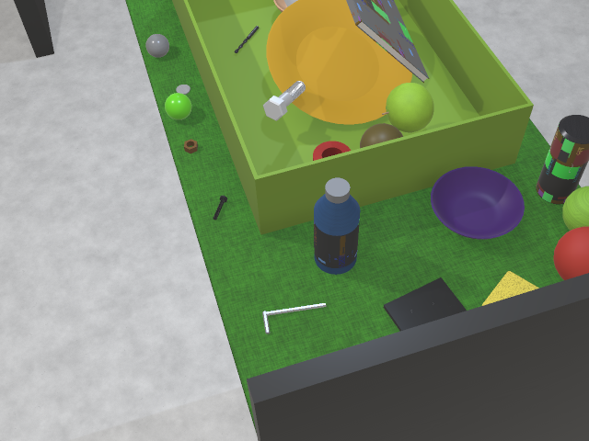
nearer the camera? the ball at column 157, row 45 or the hex key at column 285, row 310
=> the hex key
Ranking the bolt at column 280, row 104 and pixel column 207, row 14 by distance from the camera, which comes out farther?
=> pixel column 207, row 14
pixel column 241, row 124 or pixel column 431, row 258 nearer to camera
=> pixel column 431, row 258
Of the two, the can at column 565, row 160 and pixel column 13, row 81, which is closest to the camera?
=> the can at column 565, row 160
Which is further into the scene, pixel column 495, row 296 or pixel column 19, row 336?
=> pixel column 19, row 336
Depth estimate for pixel column 152, row 282, please. In centimeters, please.
=> 196.1 centimeters
